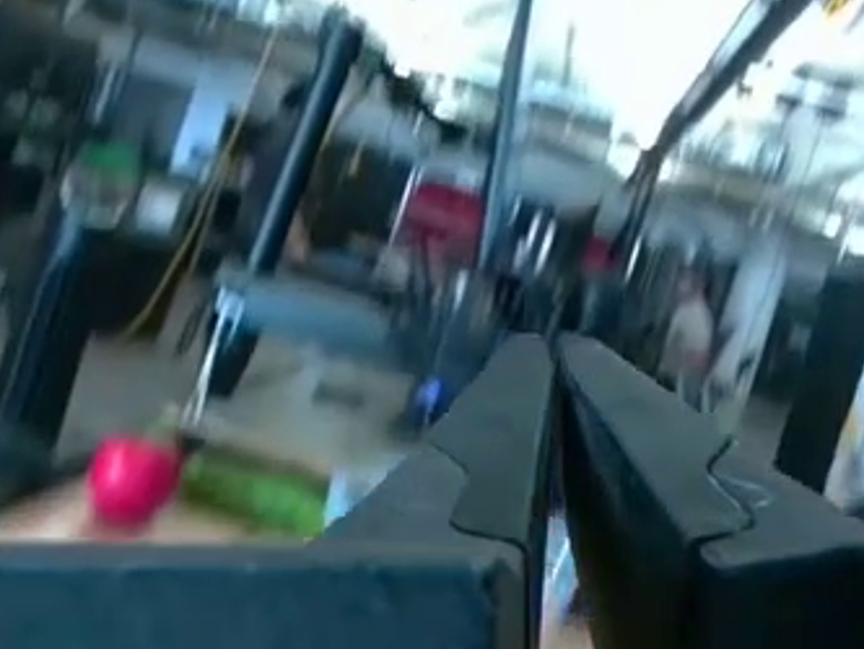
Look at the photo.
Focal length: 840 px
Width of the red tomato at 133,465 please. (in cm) A gripper closing on the red tomato at 133,465 needs an opening of about 6.4 cm.
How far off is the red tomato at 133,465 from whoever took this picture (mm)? Looking through the camera, the red tomato at 133,465 is about 634 mm away.
